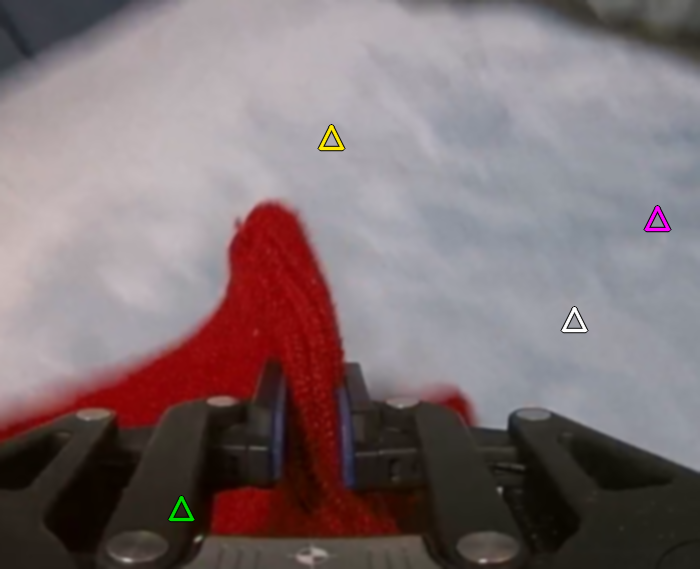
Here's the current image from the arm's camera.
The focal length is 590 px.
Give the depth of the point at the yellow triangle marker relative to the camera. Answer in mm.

The camera sees the point at the yellow triangle marker at a depth of 512 mm.

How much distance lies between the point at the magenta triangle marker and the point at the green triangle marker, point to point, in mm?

The segment joining the point at the magenta triangle marker and the point at the green triangle marker has a length of 335 mm.

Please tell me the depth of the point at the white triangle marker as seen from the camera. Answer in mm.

Measured from the camera, the point at the white triangle marker is 304 mm away.

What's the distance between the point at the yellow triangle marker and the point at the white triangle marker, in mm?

The distance separating the point at the yellow triangle marker and the point at the white triangle marker is roughly 288 mm.

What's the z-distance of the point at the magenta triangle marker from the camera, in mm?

Measured from the camera, the point at the magenta triangle marker is 325 mm away.

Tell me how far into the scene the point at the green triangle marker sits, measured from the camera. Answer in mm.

The photo places the point at the green triangle marker at a depth of 67 mm.

